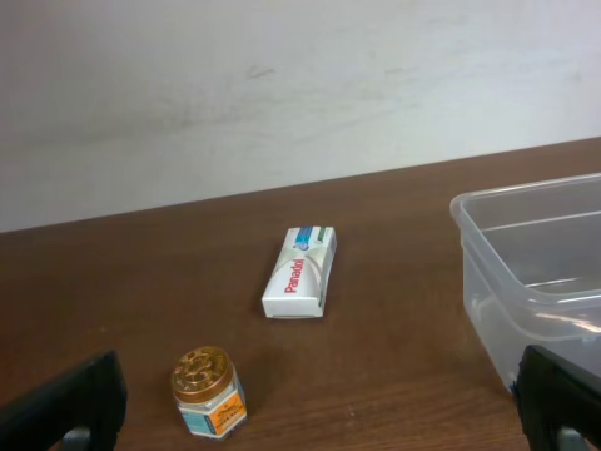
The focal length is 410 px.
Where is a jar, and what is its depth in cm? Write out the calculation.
Pixel: (207, 390)
Edges: (177, 404), (240, 383)
Size in the image = sqrt((240 - 177)**2 + (404 - 383)**2) = 66 px
Real size ~ 4.0 cm
Distance = focal length * real size / size in the image = 410 * 4.0 / 66 = 24.8 cm
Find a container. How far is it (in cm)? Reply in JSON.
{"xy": [594, 248], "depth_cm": 34.1}
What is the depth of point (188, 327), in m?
0.375
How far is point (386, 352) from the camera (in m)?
0.317
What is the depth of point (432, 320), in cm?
34.1
